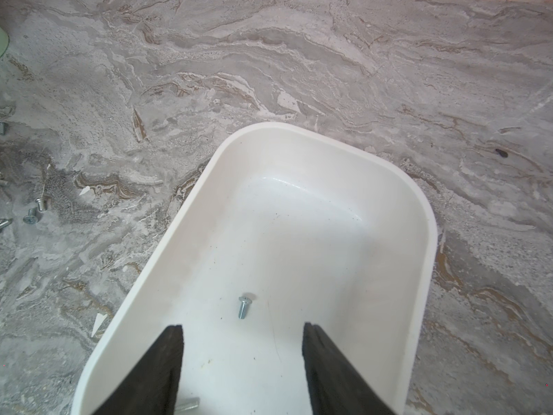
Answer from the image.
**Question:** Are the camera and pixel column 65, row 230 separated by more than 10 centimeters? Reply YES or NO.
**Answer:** YES

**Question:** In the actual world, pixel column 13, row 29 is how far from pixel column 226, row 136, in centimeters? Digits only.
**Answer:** 43.6

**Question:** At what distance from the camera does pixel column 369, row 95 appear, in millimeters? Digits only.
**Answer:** 304

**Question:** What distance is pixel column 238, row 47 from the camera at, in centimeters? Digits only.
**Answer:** 32.8

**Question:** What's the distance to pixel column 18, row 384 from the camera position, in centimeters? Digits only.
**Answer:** 17.0

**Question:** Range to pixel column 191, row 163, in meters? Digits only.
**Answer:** 0.256

